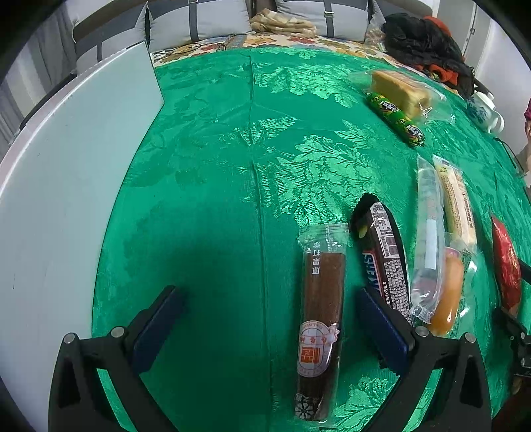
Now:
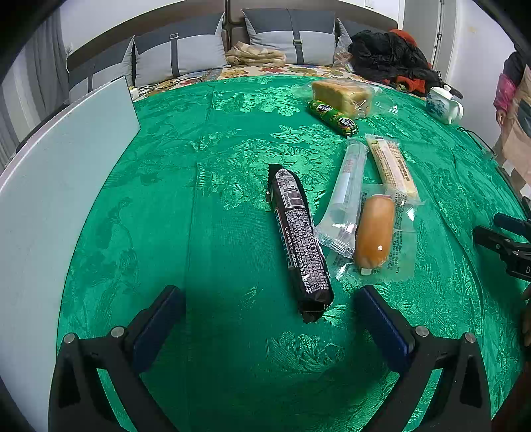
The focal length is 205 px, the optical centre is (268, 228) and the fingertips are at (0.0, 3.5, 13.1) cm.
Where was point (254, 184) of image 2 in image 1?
[331, 207]
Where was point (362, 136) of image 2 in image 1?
[430, 154]
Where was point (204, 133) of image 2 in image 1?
[252, 117]
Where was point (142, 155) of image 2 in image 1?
[171, 141]
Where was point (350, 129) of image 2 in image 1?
[418, 140]
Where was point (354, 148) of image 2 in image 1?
[428, 176]
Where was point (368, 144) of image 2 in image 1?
[436, 169]
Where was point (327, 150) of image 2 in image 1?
[397, 164]
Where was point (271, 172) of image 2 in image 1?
[364, 202]
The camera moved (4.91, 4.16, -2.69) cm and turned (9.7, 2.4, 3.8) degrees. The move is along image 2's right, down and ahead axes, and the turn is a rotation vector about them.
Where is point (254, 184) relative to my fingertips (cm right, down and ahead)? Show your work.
In image 1: (331, 207)
Lens distortion: small
Corrected for the turn = (331, 207) rotated by (-9.7, -2.4, -3.8) degrees = (321, 238)
Shift in x = 321 - 254 = 67 px
Pixels from centre = 321 - 268 = 53 px
Depth = (focal length × move right - pixels from centre × move ahead) / shift = (205 × 4.91 - 53 × (-2.69)) / 67 = (1006.55 - (-142.57)) / 67 = 1149.12 / 67 = 17.2 cm
Right of the camera = (x - centre x) × depth / focal length = (254 - 268) × 17.2 / 205 = -1.2 cm
Down from the camera = (y - centre y) × depth / focal length = (184 - 228) × 17.2 / 205 = -3.7 cm
Offset = (right, down, depth) - fingertips = (-1.2, -3.7, 17.2) - (0.0, 3.5, 13.1) = (-1.2, -7.2, 4.1) cm
Is that point where the fingertips would close? no
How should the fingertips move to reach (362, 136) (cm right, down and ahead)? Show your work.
In image 1: (430, 154)
Lens distortion: too large to triangulate
Depth ≈ 22.2 cm
Right of the camera ≈ 12.0 cm
Down from the camera ≈ -11.7 cm
Offset = (right, down, depth) - fingertips = (12.0, -11.7, 22.2) - (0.0, 3.5, 13.1) = (12.0, -15.2, 9.1) cm
Is that point where the fingertips would close? no
